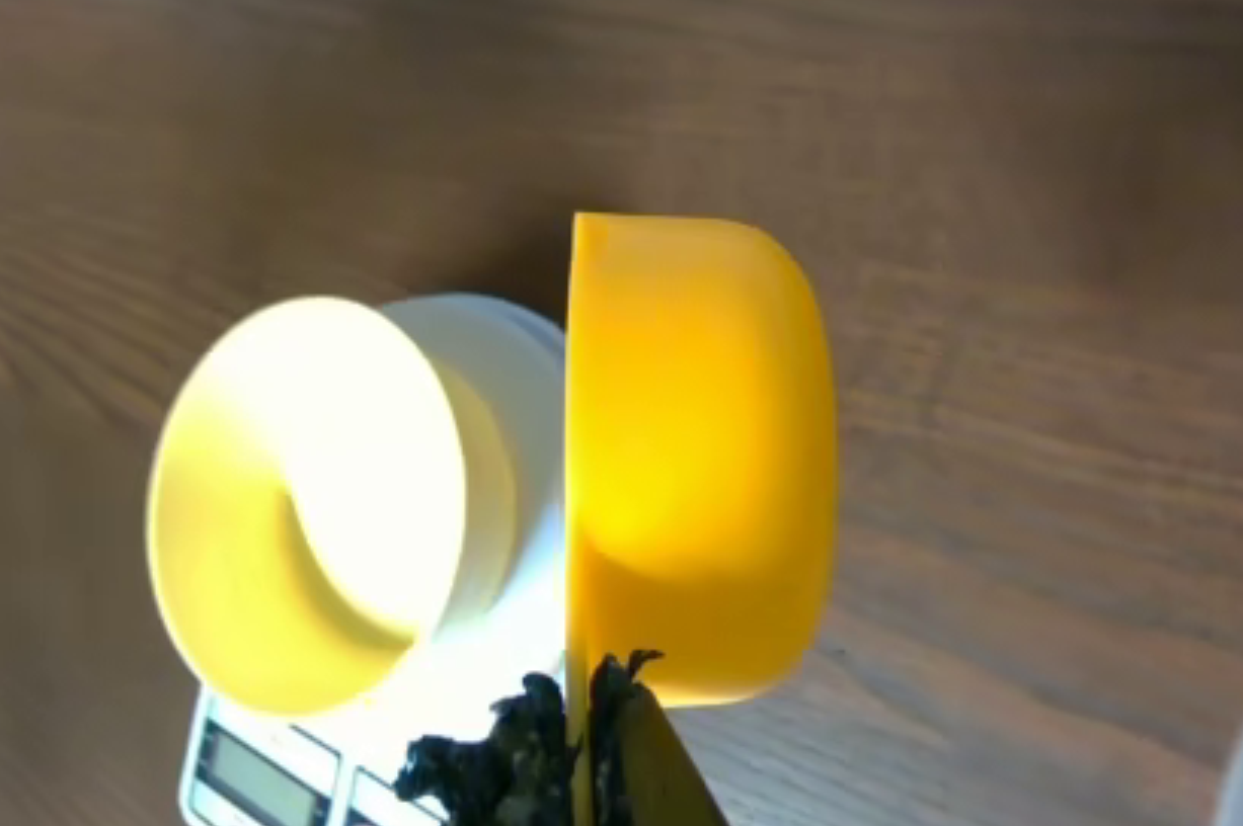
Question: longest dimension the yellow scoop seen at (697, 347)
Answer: Approx. 5.7 centimeters.

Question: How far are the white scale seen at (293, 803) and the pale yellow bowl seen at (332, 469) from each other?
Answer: Approx. 12.1 centimeters.

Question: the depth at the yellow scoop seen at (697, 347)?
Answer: Approx. 10.9 centimeters.

